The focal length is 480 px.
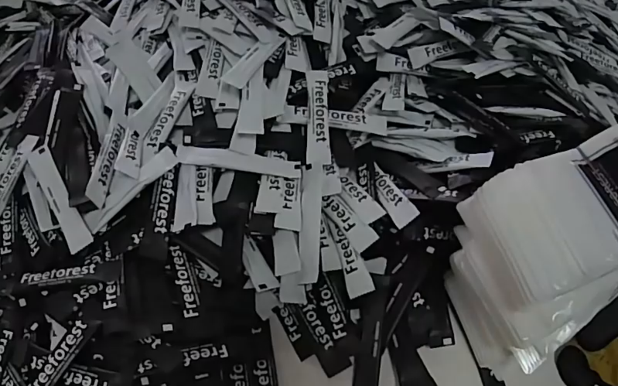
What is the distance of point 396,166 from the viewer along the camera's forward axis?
0.49 m

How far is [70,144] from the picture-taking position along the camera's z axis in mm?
434

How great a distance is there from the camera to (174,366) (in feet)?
1.20

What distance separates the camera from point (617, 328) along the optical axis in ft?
1.39

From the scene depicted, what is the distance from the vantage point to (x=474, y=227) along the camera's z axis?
0.36 meters

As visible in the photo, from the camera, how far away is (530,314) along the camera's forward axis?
12.97 inches

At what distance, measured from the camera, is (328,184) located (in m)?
0.46

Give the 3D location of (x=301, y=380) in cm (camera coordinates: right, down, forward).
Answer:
(-0.4, 16.8, 40.6)

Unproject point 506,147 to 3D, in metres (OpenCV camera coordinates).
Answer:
(0.213, -0.053, 0.479)

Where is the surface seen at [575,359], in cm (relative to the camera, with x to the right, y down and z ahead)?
(29.7, 16.4, 43.3)

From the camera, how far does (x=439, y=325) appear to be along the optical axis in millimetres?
433

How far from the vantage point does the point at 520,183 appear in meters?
0.32

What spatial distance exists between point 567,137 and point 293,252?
1.155ft
